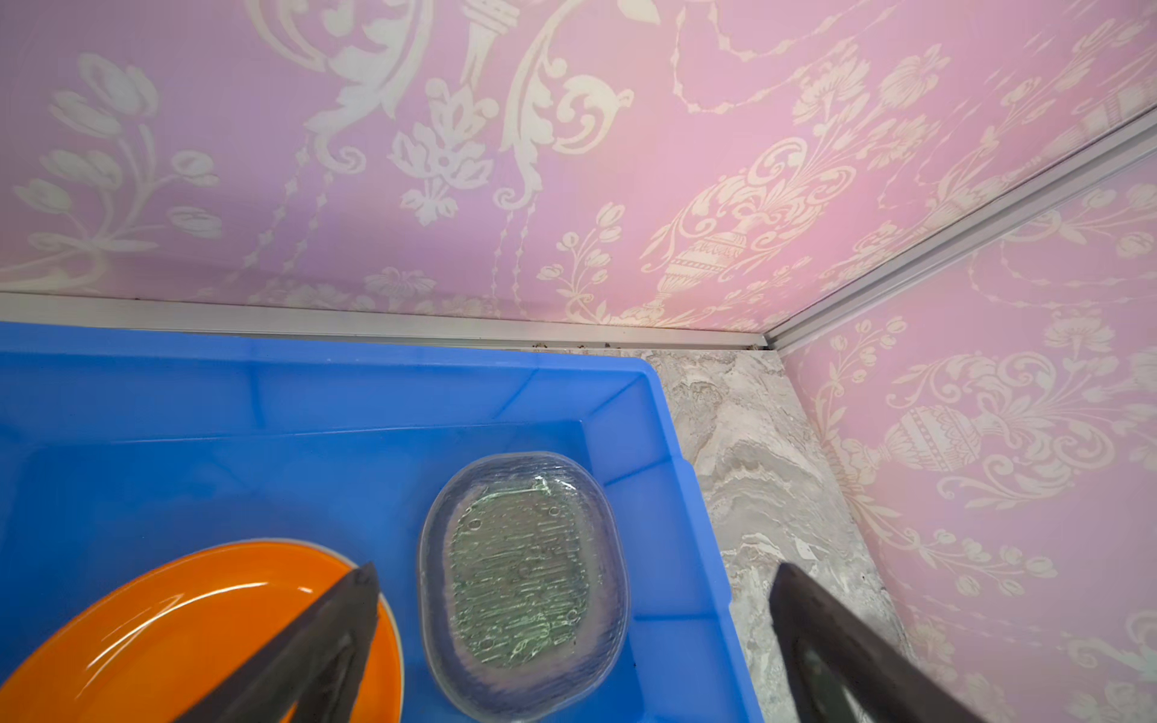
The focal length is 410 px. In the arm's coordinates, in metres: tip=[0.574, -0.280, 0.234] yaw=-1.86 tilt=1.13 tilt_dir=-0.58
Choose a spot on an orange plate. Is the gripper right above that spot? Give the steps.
Orange plate: pixel (150, 649)
Where the gripper would land: (391, 619)
Gap right in the picture: about -0.101 m
Gap up in the picture: about -0.013 m
Picture right, in the arm's axes = (cos(yaw), sin(yaw)) = (cos(-1.86), sin(-1.86)) = (-0.285, -0.958)
Picture up, in the arm's axes = (-sin(yaw), cos(yaw)) = (0.958, -0.285)
Move = gap right * picture right + gap up * picture up = -0.101 * (-0.285, -0.958) + (-0.013) * (0.958, -0.285) = (0.016, 0.100) m
Target = tip + move = (0.574, -0.280) + (0.016, 0.100) = (0.590, -0.180) m
Length of the move = sqrt(0.016^2 + 0.100^2) = 0.101 m
Lined up (within 0.02 m)? 0.101 >= 0.02, so no
